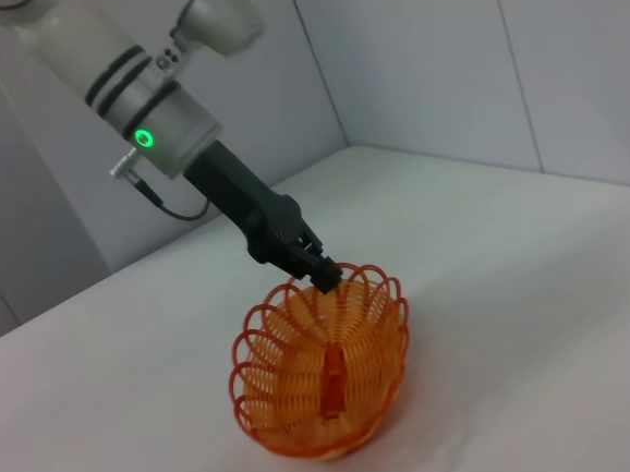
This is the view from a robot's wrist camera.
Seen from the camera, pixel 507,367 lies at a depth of 42.8 cm.
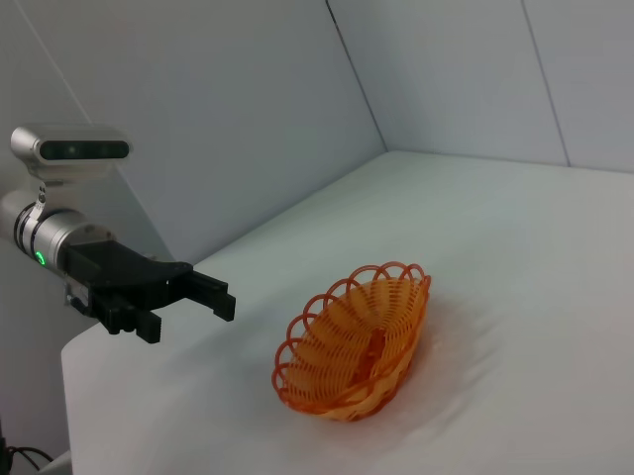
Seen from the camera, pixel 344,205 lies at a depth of 86.3 cm.
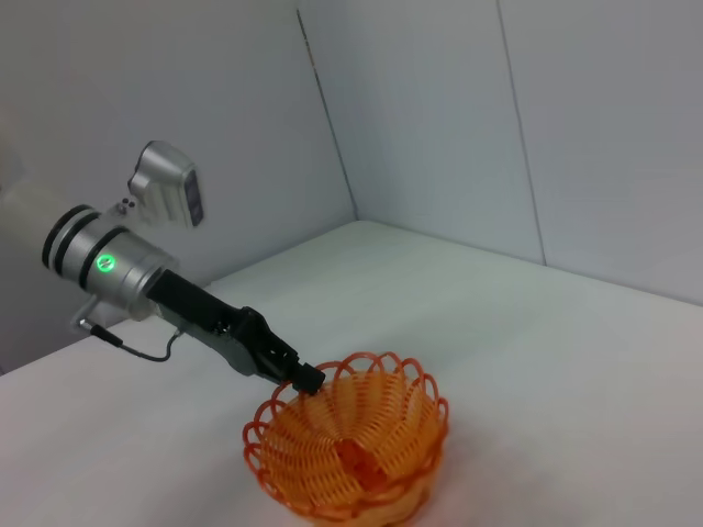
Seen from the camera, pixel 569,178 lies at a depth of 58.0 cm.
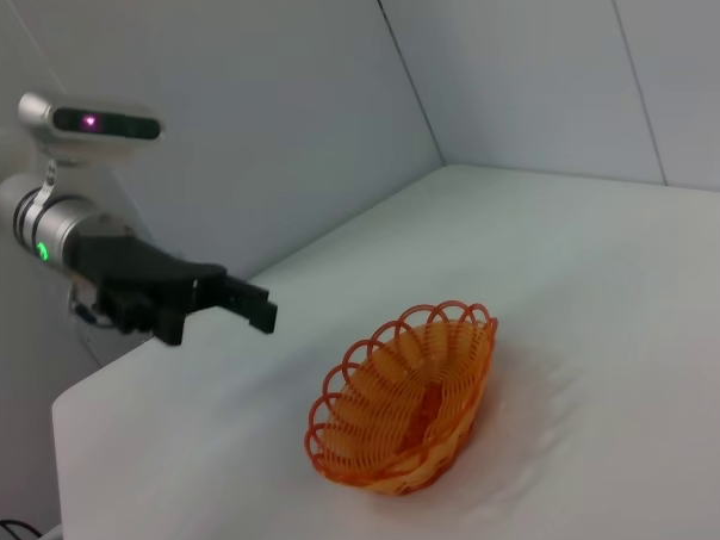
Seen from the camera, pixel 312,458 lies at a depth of 46.0 cm.
